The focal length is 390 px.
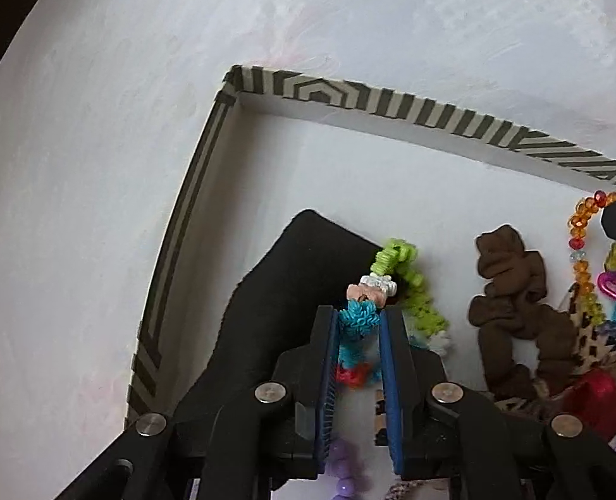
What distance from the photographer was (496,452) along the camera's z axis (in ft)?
0.200

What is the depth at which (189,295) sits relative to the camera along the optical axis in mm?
163

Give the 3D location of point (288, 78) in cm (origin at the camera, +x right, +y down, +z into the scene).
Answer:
(-1.1, -7.8, 16.6)

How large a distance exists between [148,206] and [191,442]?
131 mm

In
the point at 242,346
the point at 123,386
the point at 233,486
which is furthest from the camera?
the point at 123,386

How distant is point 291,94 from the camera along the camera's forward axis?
0.579 ft

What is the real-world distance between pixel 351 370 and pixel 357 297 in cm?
3.2

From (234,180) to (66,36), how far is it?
6.71 inches

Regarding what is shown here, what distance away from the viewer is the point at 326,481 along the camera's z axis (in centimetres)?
14.7

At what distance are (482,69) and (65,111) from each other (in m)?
0.245

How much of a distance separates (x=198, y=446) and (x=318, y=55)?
7.28 inches

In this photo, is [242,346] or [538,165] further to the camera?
[538,165]

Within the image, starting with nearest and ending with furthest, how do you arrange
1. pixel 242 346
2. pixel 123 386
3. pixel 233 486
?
pixel 233 486, pixel 242 346, pixel 123 386

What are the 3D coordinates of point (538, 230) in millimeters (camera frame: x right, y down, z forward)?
(124, -9, 183)

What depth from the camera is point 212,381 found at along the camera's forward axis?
0.131 m

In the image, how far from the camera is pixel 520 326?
15.2 centimetres

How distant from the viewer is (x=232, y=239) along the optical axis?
17.5 cm

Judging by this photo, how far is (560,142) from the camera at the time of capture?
16.1 centimetres

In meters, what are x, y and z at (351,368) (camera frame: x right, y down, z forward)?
(0.016, 0.046, 0.144)

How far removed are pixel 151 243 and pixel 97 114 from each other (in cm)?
8.8

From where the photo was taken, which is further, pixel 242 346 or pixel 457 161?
pixel 457 161

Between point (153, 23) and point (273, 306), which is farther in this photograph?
point (153, 23)

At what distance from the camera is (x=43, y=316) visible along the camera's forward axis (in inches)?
6.36
